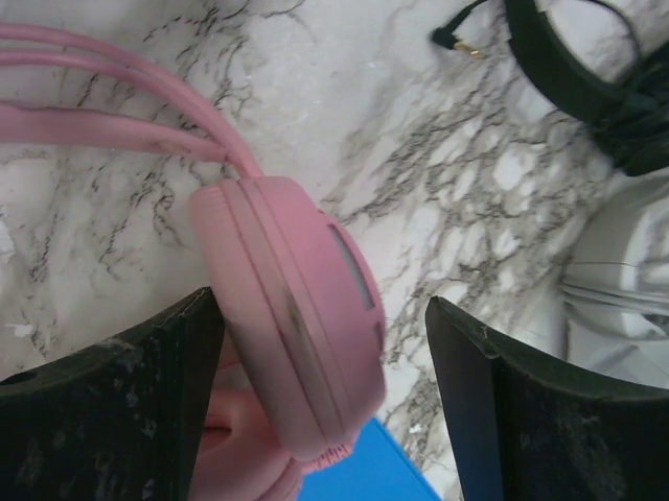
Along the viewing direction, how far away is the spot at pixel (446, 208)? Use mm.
235 mm from the camera.
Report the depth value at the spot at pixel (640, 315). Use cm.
22.5 cm, roughly.
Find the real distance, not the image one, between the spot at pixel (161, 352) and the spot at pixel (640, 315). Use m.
approx 0.246 m
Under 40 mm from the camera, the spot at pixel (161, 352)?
no
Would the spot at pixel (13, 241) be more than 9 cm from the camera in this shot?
yes
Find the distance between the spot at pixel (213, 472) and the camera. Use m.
I'd estimate 0.137 m.
